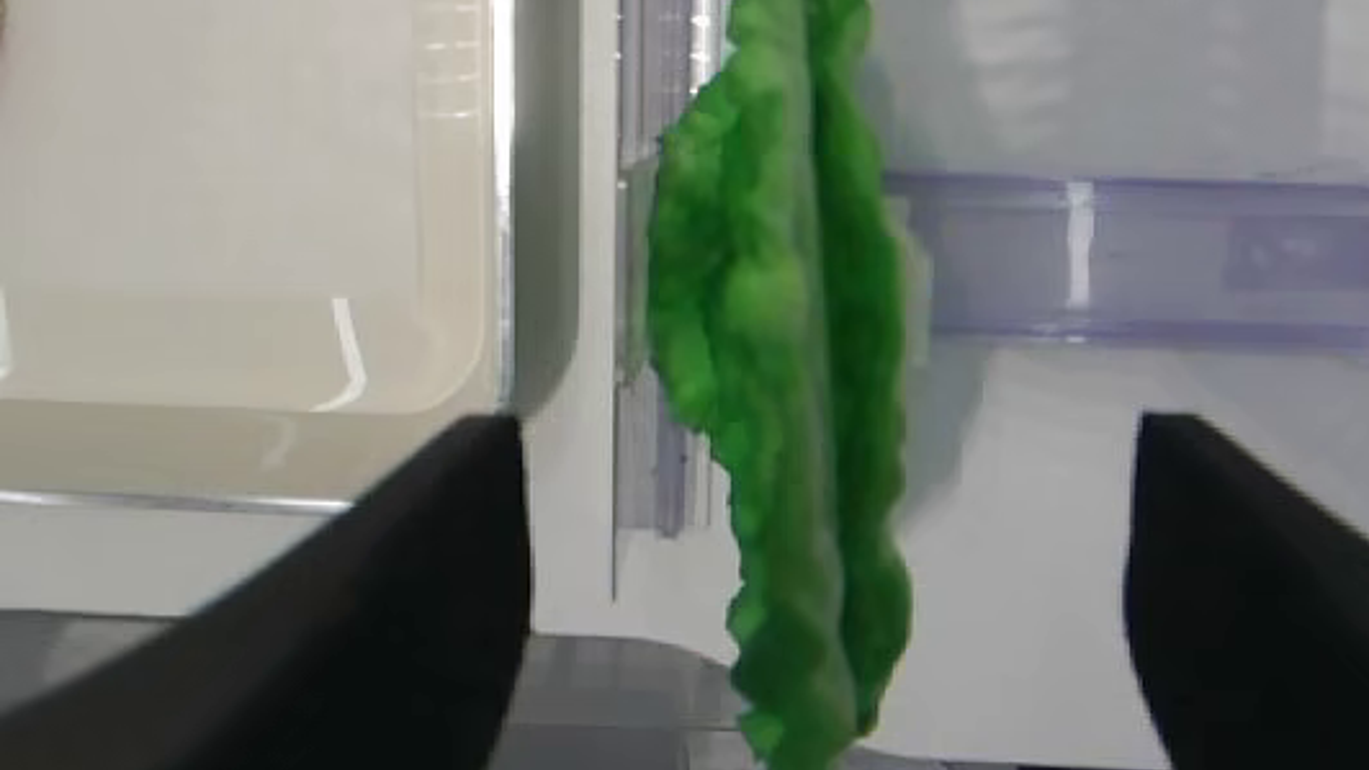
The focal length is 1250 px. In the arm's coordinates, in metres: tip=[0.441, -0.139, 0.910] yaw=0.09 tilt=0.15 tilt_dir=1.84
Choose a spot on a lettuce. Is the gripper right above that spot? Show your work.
Lettuce: pixel (786, 433)
Where the gripper would land: (827, 475)
Gap right in the picture ~ -0.005 m
Gap up in the picture ~ 0.004 m
Picture right, in the arm's axes = (cos(yaw), sin(yaw)) = (cos(0.09), sin(0.09)) = (0.996, 0.090)
Picture up, in the arm's axes = (-sin(yaw), cos(yaw)) = (-0.090, 0.996)
Move = gap right * picture right + gap up * picture up = -0.005 * (0.996, 0.090) + 0.004 * (-0.090, 0.996) = (-0.005, 0.004) m
New position = tip + move = (0.441, -0.139) + (-0.005, 0.004) = (0.436, -0.135) m
Distance to move = sqrt((-0.005)**2 + 0.004**2) = 0.006 m
Lined up (within 0.02 m)? 0.006 < 0.02, so yes
